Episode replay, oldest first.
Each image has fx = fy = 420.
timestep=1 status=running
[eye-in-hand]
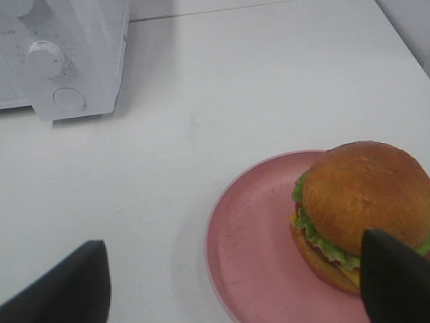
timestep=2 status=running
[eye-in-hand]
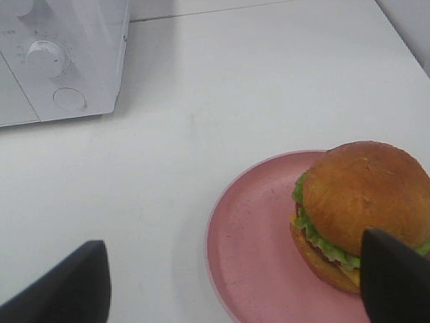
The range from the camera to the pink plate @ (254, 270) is 14.9 inches.
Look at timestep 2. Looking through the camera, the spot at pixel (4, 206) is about 18.5 inches away.
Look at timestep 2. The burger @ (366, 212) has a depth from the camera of 12.1 inches.
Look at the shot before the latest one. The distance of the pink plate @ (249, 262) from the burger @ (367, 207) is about 4.9 inches.
